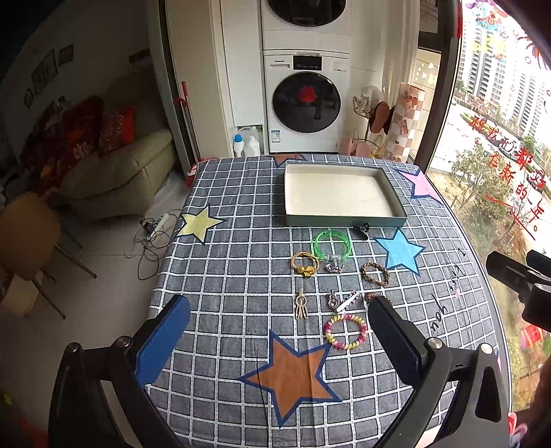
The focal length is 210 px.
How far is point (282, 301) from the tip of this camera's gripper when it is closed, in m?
0.240

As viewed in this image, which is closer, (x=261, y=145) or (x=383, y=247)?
(x=383, y=247)

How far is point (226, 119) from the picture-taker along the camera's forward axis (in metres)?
1.176

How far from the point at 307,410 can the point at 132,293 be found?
109.8 centimetres

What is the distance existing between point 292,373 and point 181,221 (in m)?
0.414

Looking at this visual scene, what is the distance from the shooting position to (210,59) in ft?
2.709

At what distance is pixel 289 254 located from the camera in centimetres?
42.0

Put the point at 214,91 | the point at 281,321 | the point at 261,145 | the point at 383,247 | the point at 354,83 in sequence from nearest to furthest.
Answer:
the point at 281,321
the point at 383,247
the point at 214,91
the point at 354,83
the point at 261,145

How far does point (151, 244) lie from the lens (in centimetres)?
114.1

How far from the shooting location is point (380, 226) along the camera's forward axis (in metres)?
0.455

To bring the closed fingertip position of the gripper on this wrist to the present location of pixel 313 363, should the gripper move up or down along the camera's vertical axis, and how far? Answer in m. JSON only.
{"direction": "down", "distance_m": 0.165}

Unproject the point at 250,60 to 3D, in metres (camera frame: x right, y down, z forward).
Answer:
(-0.183, -1.180, 1.062)

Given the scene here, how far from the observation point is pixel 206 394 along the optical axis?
0.253 meters

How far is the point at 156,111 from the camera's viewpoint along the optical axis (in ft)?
3.558

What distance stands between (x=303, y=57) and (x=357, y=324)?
59.44 inches

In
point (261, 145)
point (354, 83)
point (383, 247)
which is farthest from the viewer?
point (261, 145)

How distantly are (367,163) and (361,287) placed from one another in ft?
1.475

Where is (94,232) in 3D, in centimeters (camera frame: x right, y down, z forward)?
(-143.6, -2.3, 121.0)

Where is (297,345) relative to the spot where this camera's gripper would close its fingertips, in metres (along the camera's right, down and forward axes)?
(0.032, 0.140, 0.177)

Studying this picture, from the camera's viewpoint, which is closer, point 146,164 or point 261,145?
point 146,164

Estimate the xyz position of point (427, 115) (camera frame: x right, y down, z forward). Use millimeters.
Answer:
(1001, -798, 984)

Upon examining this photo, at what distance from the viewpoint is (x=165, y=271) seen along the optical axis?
397mm

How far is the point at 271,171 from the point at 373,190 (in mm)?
298

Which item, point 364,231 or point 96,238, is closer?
point 364,231

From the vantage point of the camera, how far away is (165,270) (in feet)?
1.305

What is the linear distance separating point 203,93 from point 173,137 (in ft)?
1.326

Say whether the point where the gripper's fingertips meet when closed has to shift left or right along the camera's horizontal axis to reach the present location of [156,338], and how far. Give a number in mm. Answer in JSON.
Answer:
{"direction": "left", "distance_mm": 51}
